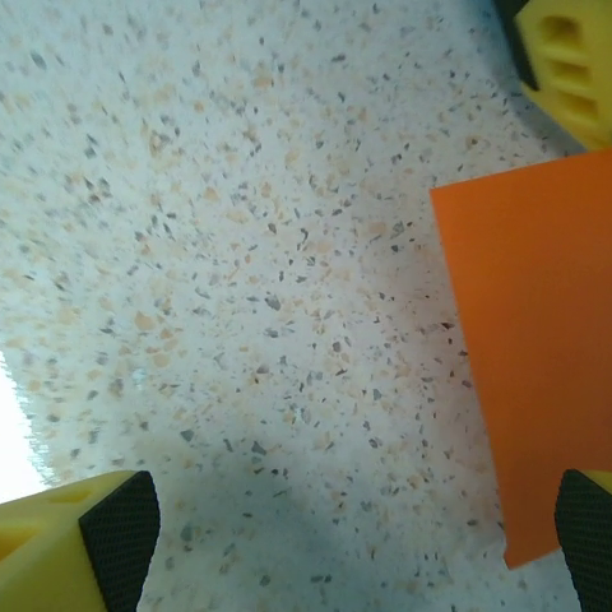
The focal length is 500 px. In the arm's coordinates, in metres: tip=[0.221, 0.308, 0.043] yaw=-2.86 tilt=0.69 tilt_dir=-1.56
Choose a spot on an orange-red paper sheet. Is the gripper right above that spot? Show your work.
Orange-red paper sheet: pixel (604, 286)
Going straight down, the gripper lands at: (327, 473)
Gap right in the image: about 0.067 m
Gap up in the image: about 0.046 m
Image right, in the arm's axes = (cos(yaw), sin(yaw)) = (cos(-2.86), sin(-2.86)) = (-0.961, -0.278)
Image up, in the arm's axes = (-sin(yaw), cos(yaw)) = (0.278, -0.961)
Move = gap right * image right + gap up * image up = 0.067 * (-0.961, -0.278) + 0.046 * (0.278, -0.961) = (-0.052, -0.063) m
Target = tip + move = (0.221, 0.308) + (-0.052, -0.063) = (0.169, 0.245) m
Length of the move = sqrt((-0.052)^2 + (-0.063)^2) = 0.082 m
Lined up (within 0.02 m)? 0.082 >= 0.02, so no
